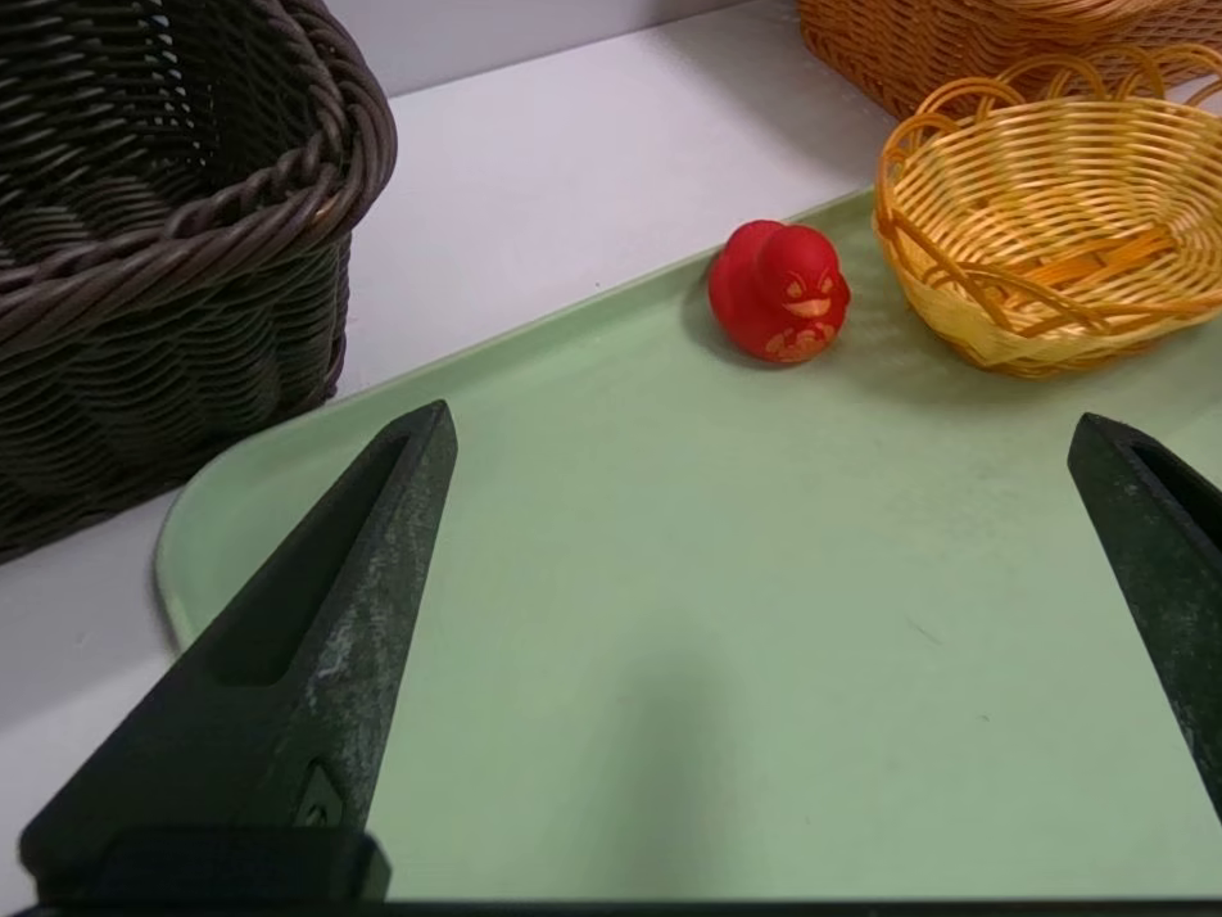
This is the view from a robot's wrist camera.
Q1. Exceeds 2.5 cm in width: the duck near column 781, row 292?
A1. Yes.

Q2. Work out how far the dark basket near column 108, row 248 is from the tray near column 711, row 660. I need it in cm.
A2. 15.9 cm.

